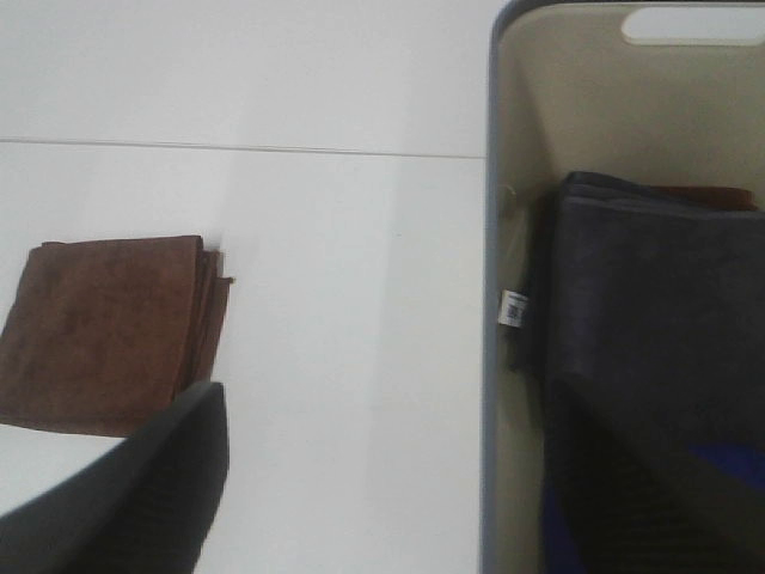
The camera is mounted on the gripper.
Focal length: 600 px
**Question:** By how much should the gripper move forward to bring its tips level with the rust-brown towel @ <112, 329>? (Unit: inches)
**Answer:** 13.5 in

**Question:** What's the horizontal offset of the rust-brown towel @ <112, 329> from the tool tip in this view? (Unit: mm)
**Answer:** 212 mm left

